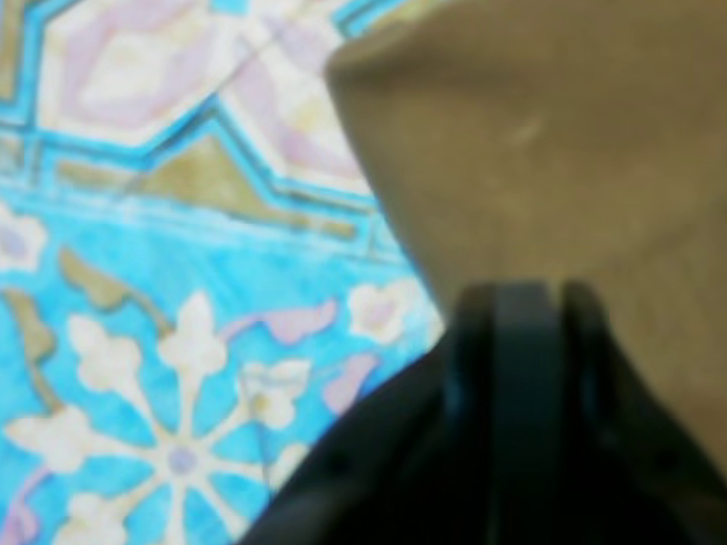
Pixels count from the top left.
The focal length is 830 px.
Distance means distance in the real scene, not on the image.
[request] How far are the spot at pixel (522, 264) and the spot at pixel (253, 67) from each other? A rough figure will do.
[reply] About 6 cm apart.
[request] What's the range from the camera to the spot at pixel (368, 451)? A rough figure will do.
[reply] 9 cm from the camera.
[request] distance camera the spot at pixel (253, 67)
A rough figure will do.
[reply] Approximately 17 cm.
[request] How far from the camera would you say the spot at pixel (226, 300) is? A rough figure will do.
[reply] It's about 17 cm away.
[request] What's the range from the camera to the spot at pixel (522, 264)? A rough figure will do.
[reply] It's about 16 cm away.
[request] Please tell me the depth of the spot at pixel (122, 235) as seen from the camera. A rough figure will do.
[reply] It's about 17 cm away.
[request] Work out how far the spot at pixel (368, 451) is from the spot at pixel (122, 235). A rough figure will do.
[reply] 10 cm or so.
[request] Are the camera and the spot at pixel (264, 110) less than 10 cm apart?
[reply] no
